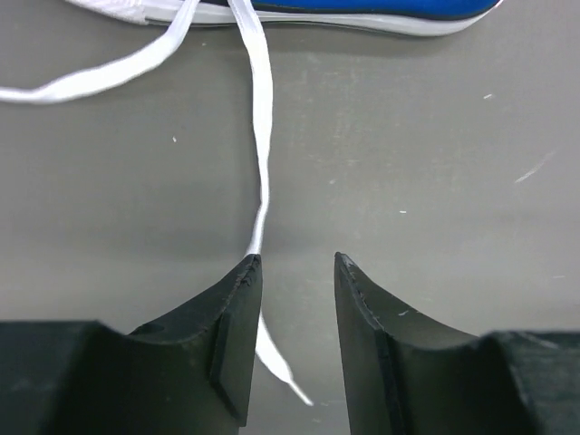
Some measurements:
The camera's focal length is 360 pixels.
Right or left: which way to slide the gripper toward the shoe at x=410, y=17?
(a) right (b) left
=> a
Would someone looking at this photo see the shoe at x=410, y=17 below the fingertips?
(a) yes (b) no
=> b
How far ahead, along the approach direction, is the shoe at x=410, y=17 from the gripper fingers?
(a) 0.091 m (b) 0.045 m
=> a
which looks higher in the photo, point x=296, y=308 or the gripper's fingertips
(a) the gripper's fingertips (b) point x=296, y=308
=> a
